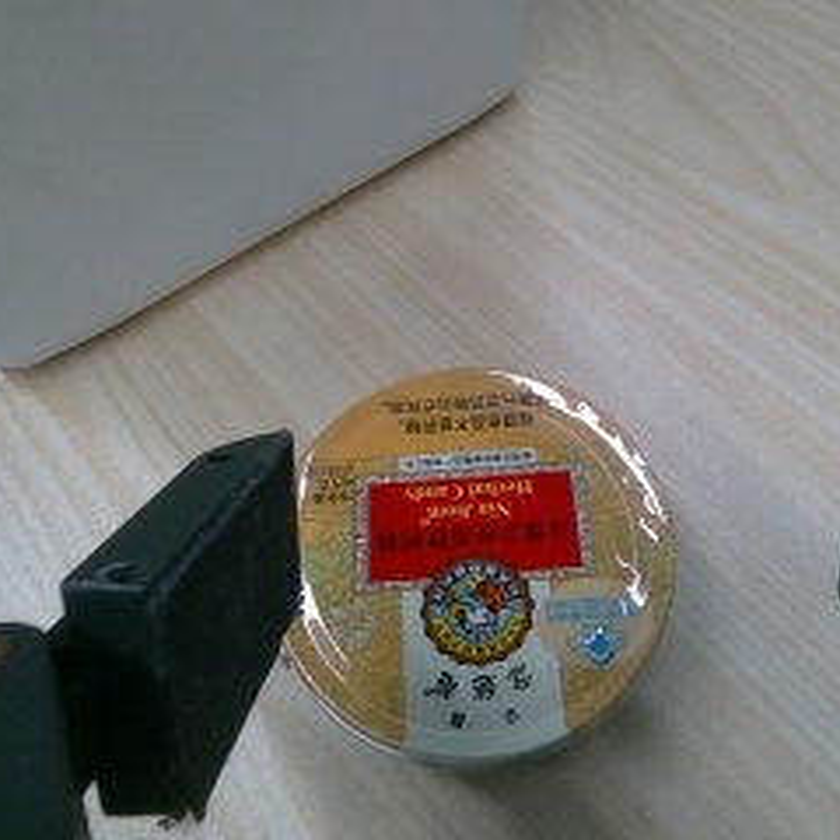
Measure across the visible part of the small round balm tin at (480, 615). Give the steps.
True size ≈ 7.2 cm
Edge pixels: (470, 765), (498, 371)
Apparent size = √((498 - 470)² + (765 - 371)²) = 395 px
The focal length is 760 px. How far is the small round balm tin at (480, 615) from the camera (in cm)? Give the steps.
Distance = focal length · true size / apparent size = 760 · 7.2 / 395 = 13.9 cm
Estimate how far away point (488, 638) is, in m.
0.126
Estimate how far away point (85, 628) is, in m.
0.064
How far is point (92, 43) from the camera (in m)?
0.129
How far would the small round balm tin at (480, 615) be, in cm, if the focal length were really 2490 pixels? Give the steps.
Distance = focal length · true size / apparent size = 2490 · 7.2 / 395 = 45.4 cm
